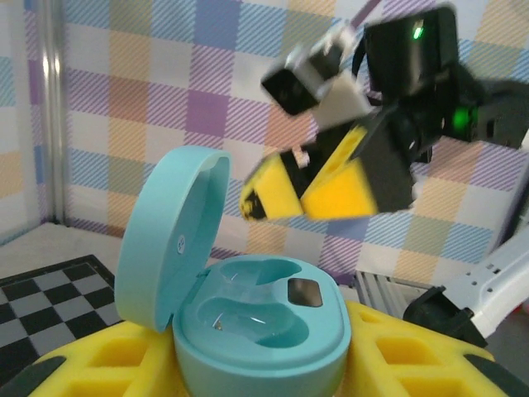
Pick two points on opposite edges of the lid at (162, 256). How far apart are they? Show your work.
Actual size ≈ 3.9 cm
Opposite edges: (139, 323), (201, 146)
Size in the image = √((201 − 139)² + (323 − 146)²) = 188 px
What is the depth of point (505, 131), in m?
0.28
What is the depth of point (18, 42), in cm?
61.3
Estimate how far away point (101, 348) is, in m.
0.06
